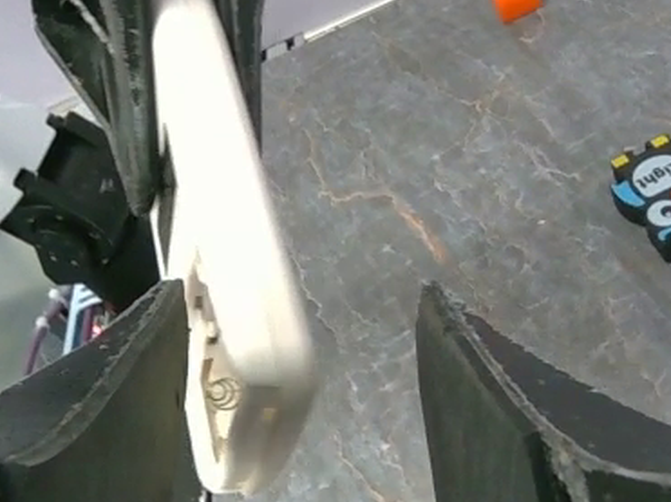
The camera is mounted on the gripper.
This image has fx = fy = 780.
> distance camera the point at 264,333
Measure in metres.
It's roughly 0.129 metres from the lens.
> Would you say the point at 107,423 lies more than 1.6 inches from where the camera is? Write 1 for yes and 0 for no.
1
